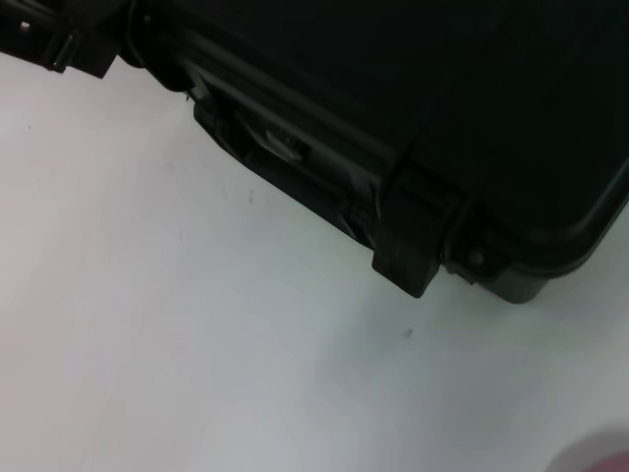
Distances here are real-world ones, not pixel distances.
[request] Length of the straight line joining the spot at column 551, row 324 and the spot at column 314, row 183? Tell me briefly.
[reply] About 13 centimetres, straight-line.
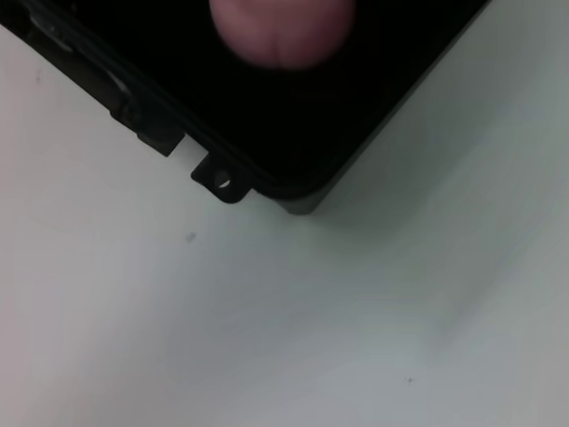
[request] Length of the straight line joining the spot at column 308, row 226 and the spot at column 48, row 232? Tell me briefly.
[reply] About 13 centimetres, straight-line.
